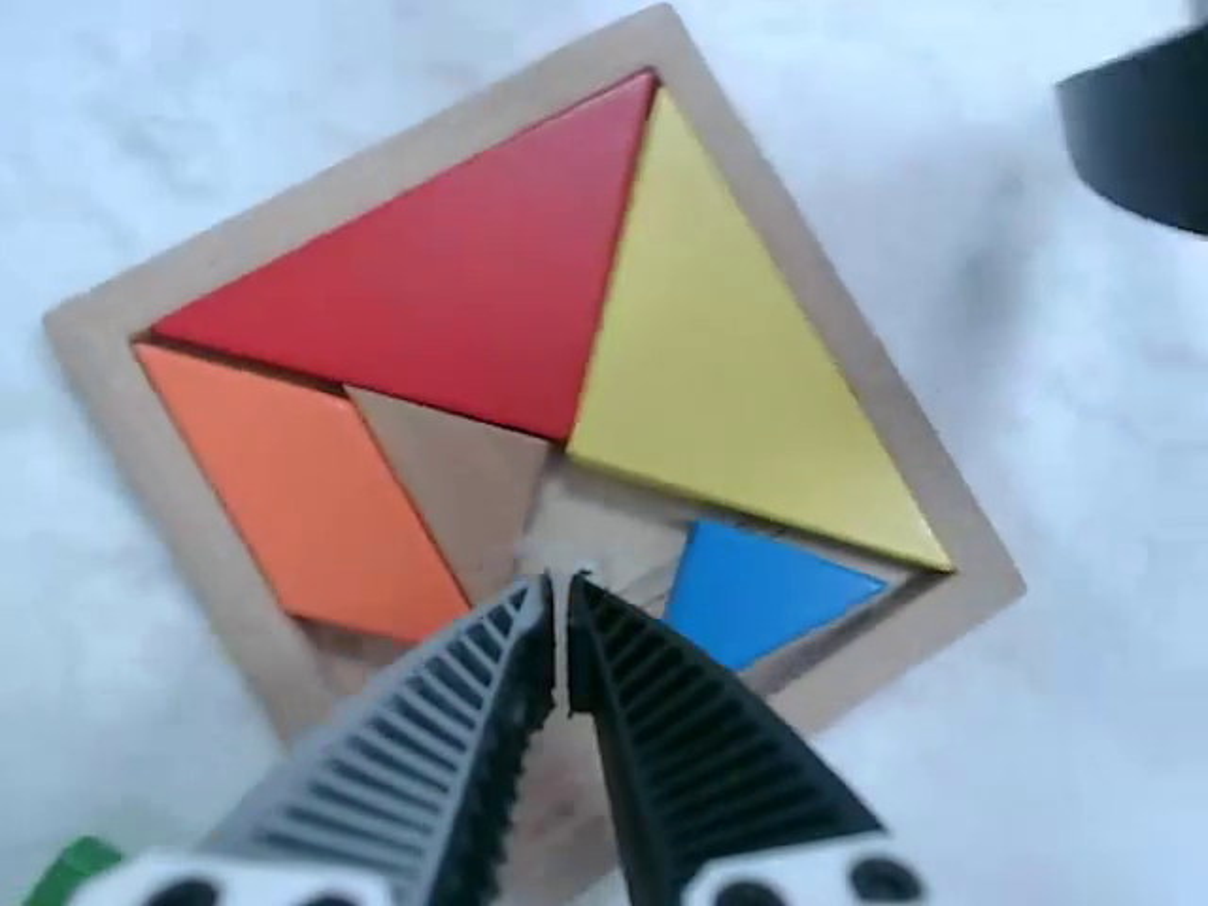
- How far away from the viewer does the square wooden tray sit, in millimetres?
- ~138mm
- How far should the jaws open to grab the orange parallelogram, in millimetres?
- ~26mm
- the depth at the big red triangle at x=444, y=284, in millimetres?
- ~143mm
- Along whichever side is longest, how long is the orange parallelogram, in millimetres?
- ~51mm
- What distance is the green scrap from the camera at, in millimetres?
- ~126mm
